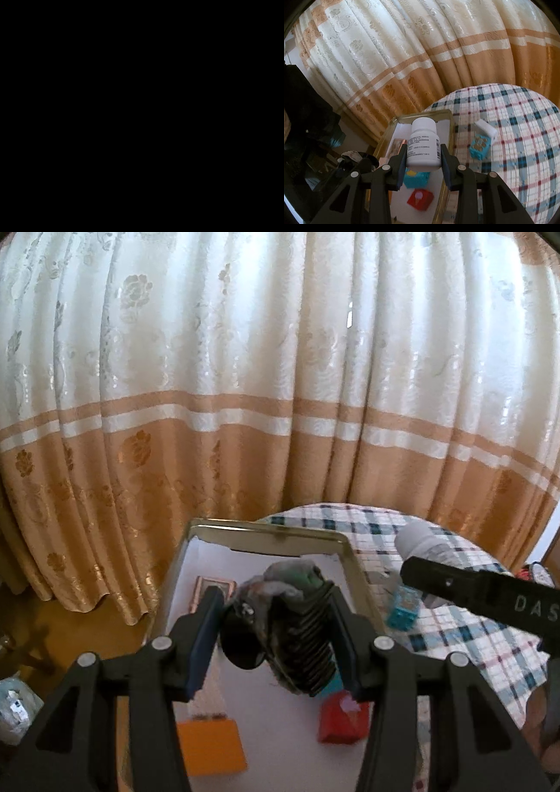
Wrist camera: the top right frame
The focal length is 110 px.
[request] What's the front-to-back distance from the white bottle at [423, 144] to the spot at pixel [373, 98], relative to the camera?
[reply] approximately 0.568 m
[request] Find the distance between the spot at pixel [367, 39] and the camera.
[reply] approximately 0.416 m
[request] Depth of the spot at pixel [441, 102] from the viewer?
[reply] approximately 0.373 m
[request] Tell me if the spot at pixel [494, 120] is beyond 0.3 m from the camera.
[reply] nope
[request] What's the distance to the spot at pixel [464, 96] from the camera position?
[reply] approximately 0.336 m
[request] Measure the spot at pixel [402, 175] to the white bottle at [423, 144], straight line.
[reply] approximately 0.033 m
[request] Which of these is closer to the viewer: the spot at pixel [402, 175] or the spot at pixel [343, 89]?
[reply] the spot at pixel [402, 175]
